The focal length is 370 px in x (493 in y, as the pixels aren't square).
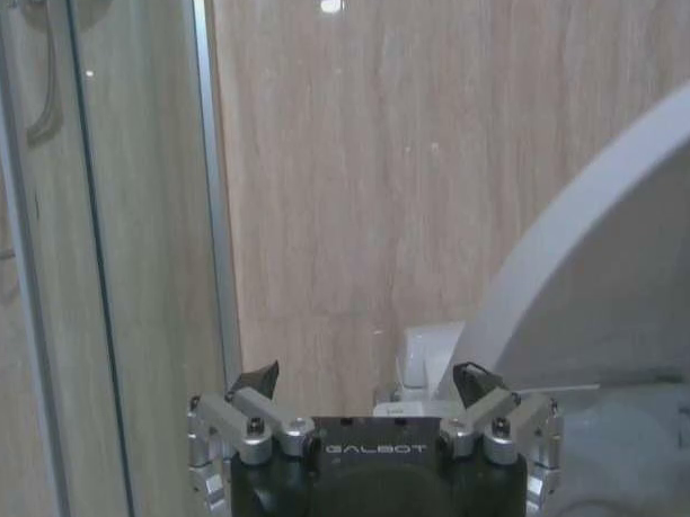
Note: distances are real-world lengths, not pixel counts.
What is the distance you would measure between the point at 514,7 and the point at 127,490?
94.6cm

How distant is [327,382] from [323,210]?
302 mm

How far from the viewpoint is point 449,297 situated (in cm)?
83.9

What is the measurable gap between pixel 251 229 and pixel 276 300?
13.4 cm

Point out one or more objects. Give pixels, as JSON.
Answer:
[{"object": "lid", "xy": [609, 290]}]

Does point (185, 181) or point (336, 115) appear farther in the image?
point (336, 115)

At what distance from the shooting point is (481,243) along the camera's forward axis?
82.3 centimetres

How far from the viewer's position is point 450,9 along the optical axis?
771 millimetres

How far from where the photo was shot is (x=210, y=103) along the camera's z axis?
0.783 meters

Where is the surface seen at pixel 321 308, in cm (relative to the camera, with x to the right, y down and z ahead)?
(-5.4, 8.6, 84.8)

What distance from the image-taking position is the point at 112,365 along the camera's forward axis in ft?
1.627

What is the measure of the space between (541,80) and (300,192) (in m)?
0.554

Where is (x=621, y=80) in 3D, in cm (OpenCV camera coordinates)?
(59.6, -28.8, 77.5)

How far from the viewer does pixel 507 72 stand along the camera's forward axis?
779 millimetres

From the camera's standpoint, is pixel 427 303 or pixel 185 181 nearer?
pixel 185 181

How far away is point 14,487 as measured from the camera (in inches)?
35.10

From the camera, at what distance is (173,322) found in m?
0.658
